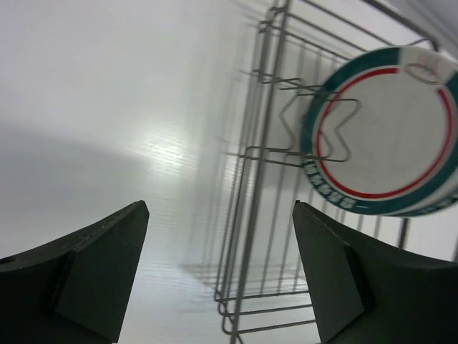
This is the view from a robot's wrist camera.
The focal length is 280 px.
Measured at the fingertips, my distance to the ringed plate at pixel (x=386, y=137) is 11 inches.
